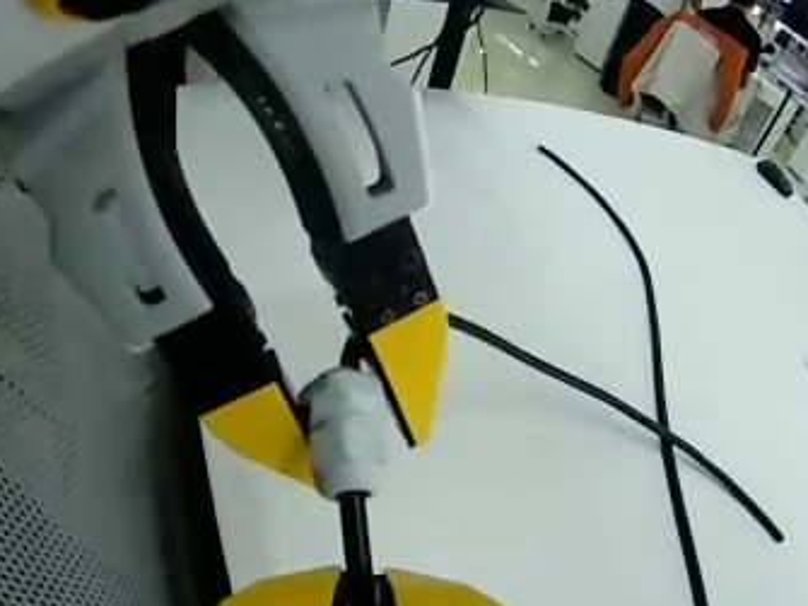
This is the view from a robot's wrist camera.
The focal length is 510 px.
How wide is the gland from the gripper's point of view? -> about 2.1 centimeters
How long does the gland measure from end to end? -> about 3.2 centimeters
